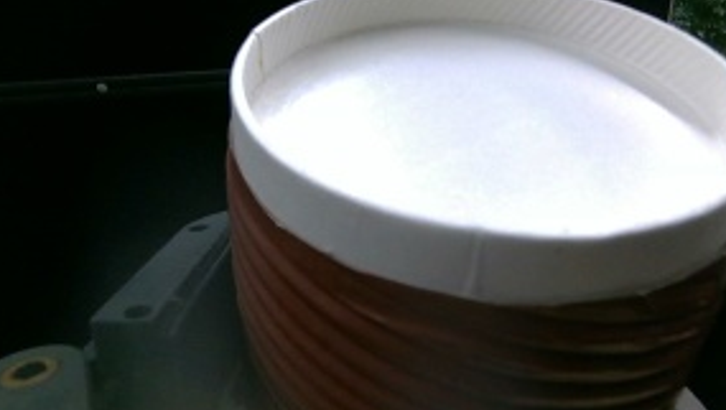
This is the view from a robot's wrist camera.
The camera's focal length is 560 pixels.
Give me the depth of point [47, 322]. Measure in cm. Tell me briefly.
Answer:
It's roughly 124.2 cm from the lens.
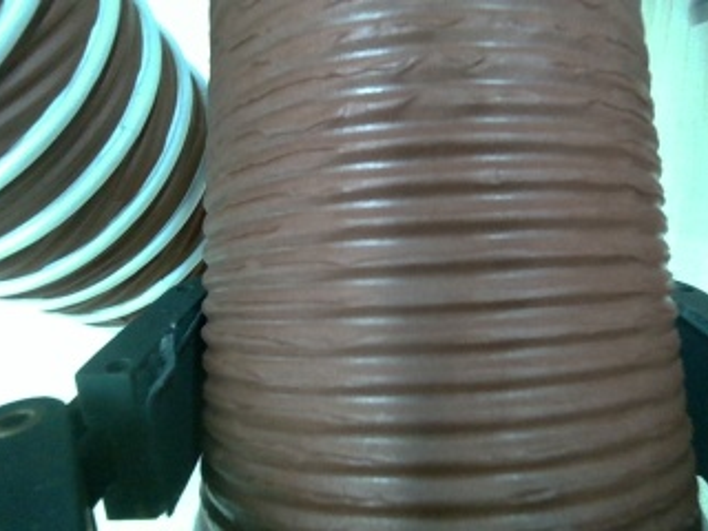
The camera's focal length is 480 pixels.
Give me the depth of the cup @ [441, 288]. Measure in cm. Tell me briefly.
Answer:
It's roughly 5.5 cm from the lens.
